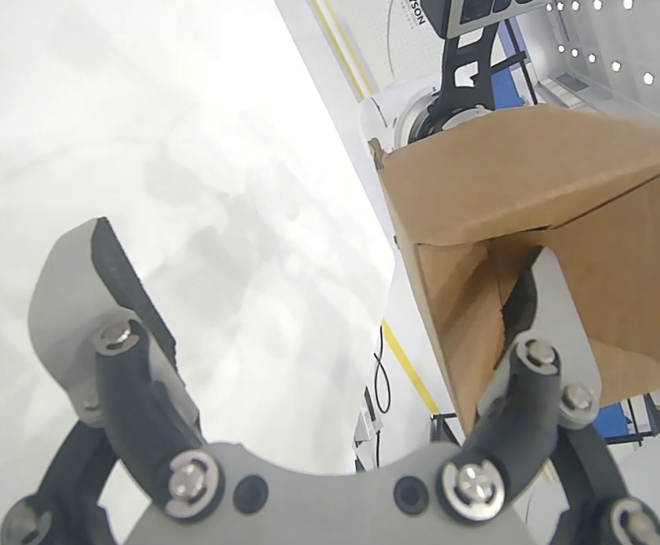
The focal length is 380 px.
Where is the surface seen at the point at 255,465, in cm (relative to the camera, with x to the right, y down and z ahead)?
(-1.2, 3.2, 6.5)

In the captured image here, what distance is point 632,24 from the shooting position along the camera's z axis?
4.615 m

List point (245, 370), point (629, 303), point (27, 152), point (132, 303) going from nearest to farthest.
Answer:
point (132, 303) < point (629, 303) < point (27, 152) < point (245, 370)

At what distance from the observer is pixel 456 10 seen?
0.164 m

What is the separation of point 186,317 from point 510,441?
0.929ft

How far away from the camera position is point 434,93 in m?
0.256

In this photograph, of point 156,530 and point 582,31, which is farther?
point 582,31

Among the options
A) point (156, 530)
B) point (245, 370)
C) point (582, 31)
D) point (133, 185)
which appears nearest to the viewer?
point (156, 530)

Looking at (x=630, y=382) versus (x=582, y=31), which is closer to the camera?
(x=630, y=382)

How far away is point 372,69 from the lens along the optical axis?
2721 millimetres

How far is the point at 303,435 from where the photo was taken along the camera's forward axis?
0.403 meters

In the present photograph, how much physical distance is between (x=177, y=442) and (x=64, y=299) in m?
0.040

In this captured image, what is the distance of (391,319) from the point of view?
211.6 cm

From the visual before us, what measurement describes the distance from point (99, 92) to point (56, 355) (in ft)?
0.930

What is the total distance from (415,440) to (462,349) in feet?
6.711

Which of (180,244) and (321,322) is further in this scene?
(321,322)

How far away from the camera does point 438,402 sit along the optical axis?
7.559 feet

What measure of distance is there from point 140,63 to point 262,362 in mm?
300

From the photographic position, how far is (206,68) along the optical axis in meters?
0.397

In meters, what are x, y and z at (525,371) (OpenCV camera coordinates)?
(0.041, 0.021, 0.081)

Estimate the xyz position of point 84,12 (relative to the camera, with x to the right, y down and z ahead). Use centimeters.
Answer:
(-20.2, -21.1, 27.8)

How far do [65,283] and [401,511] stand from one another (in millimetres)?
80

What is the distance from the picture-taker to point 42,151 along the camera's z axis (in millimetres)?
234
